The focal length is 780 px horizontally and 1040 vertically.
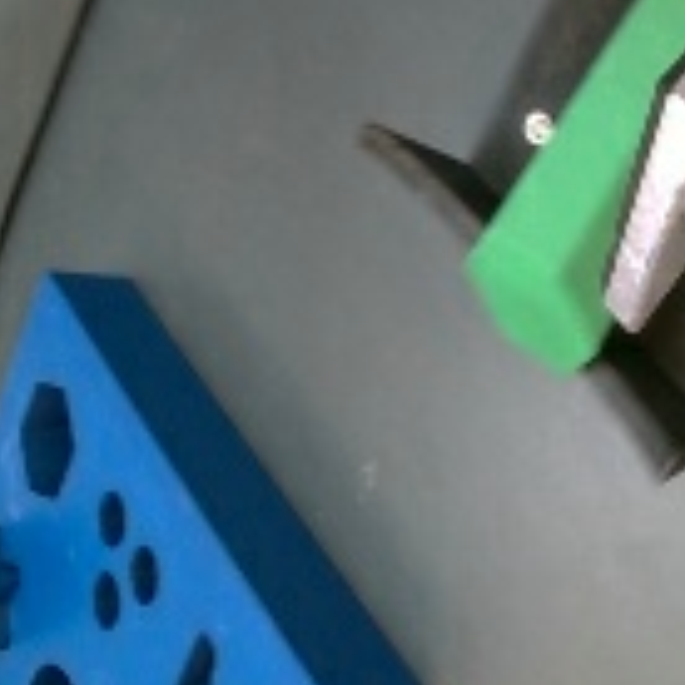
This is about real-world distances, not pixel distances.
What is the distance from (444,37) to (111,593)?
0.24m

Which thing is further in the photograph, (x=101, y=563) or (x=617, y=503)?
(x=101, y=563)

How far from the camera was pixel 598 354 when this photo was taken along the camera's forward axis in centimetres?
21.7

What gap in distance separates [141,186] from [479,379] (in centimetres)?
21.3

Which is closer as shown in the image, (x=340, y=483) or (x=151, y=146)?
(x=340, y=483)

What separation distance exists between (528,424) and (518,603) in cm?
5.0

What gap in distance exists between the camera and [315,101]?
353 mm

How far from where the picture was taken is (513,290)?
20.5 cm

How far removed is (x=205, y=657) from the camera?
338 mm

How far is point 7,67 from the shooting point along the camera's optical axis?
455 mm

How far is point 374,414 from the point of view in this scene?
0.33 m

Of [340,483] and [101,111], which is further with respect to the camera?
[101,111]

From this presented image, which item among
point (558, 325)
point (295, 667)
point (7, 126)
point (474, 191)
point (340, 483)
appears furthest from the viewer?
point (7, 126)

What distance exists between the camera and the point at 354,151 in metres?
0.34

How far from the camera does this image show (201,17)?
1.303 ft

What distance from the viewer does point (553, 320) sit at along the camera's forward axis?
19.9 cm

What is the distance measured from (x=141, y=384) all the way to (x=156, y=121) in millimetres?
116

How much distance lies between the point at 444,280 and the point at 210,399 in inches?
5.25

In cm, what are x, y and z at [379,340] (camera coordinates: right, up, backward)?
(1.6, 0.1, -33.2)

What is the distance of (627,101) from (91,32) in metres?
0.34

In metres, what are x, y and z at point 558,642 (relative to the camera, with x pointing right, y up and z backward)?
(0.079, -0.081, -0.285)

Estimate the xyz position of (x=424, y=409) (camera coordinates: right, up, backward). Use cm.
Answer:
(3.4, -2.0, -31.9)

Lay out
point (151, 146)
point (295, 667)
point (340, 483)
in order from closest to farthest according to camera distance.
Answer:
point (295, 667) → point (340, 483) → point (151, 146)
